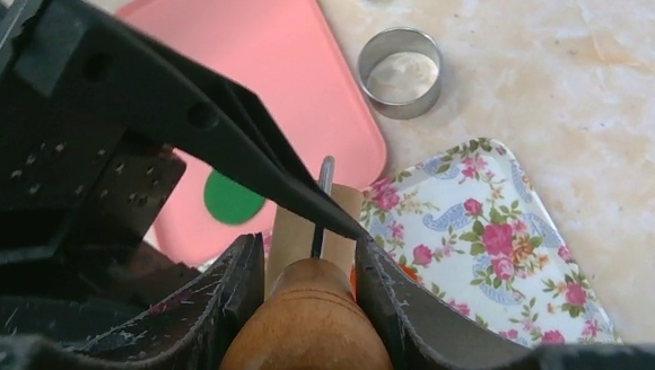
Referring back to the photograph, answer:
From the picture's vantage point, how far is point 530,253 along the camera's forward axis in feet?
1.189

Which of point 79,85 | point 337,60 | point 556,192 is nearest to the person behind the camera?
point 79,85

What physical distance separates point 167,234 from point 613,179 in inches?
14.65

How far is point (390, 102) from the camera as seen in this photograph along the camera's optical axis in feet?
1.402

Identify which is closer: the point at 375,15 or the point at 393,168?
the point at 393,168

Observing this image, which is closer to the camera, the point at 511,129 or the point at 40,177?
the point at 40,177

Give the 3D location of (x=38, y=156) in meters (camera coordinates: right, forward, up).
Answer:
(-0.079, 0.133, 0.008)

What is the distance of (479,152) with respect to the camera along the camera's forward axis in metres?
0.391

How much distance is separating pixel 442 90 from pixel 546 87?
83 mm

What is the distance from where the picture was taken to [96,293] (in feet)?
0.507

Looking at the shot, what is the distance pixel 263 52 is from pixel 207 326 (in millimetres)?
423

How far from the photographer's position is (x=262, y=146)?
0.571 ft

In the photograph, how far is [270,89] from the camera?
460mm

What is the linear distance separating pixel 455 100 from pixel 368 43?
0.088m

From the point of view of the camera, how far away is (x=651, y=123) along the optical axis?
1.208ft

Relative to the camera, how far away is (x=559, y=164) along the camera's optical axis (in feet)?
1.237

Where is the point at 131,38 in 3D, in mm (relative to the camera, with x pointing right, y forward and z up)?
(-48, 118, 36)

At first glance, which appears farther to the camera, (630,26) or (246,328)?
(630,26)

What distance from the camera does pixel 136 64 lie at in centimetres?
11.9

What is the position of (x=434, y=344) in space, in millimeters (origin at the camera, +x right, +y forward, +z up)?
(15, 71, -23)

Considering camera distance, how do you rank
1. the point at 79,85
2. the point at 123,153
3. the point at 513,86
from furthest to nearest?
the point at 513,86
the point at 123,153
the point at 79,85

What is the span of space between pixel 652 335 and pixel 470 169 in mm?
167

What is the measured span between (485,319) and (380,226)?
4.12 inches
